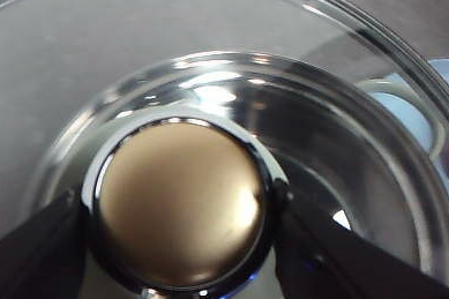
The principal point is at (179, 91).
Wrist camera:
Prompt: Could you estimate the x, y, z coordinates of the gold-capped knob relative to the camera? I'd like them in centimeters, and the axes are x right, y down, z forward.
Response: 0.1, 2.0, 11.2

